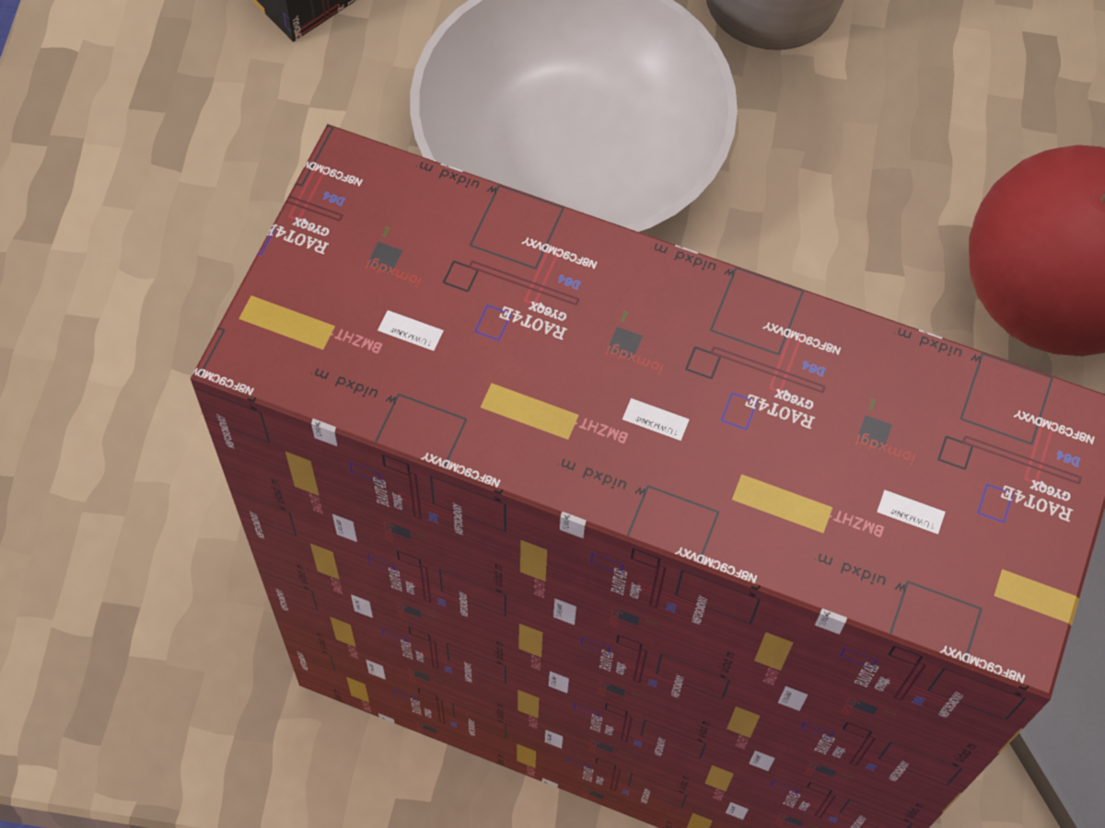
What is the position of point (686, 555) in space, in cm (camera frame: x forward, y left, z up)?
(34.1, -2.5, -2.7)

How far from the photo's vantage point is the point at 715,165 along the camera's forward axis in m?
0.593

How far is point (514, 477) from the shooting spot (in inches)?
13.67

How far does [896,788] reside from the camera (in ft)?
1.349

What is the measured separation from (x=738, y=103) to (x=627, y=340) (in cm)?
29.6

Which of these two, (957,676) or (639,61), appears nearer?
(957,676)

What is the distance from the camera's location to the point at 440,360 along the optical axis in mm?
358

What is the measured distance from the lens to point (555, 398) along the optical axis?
355 mm

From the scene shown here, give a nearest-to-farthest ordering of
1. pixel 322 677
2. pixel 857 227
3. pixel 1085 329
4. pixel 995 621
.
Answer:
pixel 995 621 → pixel 322 677 → pixel 1085 329 → pixel 857 227

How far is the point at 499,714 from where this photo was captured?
0.484 meters

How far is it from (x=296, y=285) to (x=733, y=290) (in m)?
0.088

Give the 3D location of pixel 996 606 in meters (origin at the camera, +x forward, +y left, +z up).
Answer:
(0.338, -0.083, -0.036)

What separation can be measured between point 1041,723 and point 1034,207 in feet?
0.511

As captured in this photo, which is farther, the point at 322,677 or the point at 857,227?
the point at 857,227

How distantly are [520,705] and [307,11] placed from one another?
0.283 m

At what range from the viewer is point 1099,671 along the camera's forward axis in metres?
0.547

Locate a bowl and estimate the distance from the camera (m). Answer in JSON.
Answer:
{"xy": [578, 103], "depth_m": 0.630}

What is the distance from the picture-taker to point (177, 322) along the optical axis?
594 millimetres
